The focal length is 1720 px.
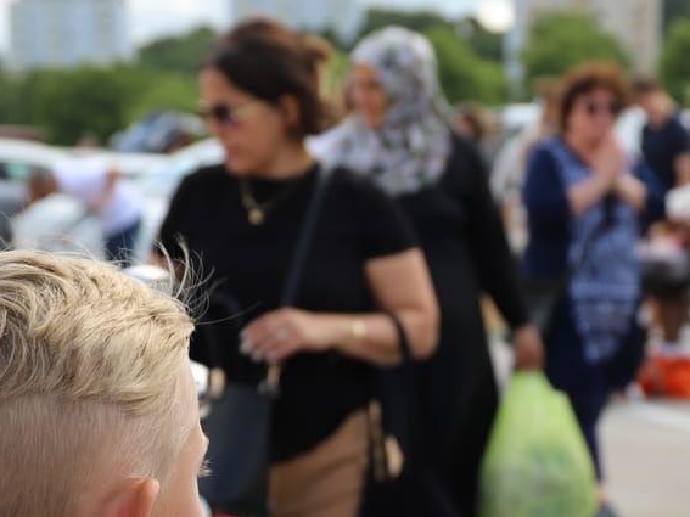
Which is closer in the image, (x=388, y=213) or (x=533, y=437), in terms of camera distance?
(x=388, y=213)

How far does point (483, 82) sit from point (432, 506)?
61391 millimetres

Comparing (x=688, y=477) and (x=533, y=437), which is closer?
(x=533, y=437)

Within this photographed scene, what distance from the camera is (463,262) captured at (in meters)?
5.65

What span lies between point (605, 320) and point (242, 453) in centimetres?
408

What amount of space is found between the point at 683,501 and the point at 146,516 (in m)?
7.15

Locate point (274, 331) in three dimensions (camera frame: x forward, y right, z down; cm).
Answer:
(378, -15, 16)

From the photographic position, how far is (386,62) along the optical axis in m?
5.75

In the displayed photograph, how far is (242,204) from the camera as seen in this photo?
409 centimetres

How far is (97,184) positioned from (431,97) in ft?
17.4

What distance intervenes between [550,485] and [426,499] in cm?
124

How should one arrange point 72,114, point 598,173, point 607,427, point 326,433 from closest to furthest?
1. point 326,433
2. point 598,173
3. point 607,427
4. point 72,114

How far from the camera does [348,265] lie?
4051 millimetres

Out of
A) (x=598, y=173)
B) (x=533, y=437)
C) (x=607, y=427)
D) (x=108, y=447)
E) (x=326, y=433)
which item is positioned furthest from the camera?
(x=607, y=427)

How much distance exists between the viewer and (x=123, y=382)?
1.27m

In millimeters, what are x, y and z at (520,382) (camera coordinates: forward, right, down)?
(5632, 577, 408)

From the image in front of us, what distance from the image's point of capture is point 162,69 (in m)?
76.5

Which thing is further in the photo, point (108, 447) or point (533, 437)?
point (533, 437)

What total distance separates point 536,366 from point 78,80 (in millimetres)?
62187

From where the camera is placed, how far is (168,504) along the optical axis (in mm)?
1316

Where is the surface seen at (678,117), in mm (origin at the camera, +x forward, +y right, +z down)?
(13058, 2537, -1075)

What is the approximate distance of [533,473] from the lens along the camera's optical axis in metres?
5.51

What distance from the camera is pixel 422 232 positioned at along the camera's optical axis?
5.57 meters
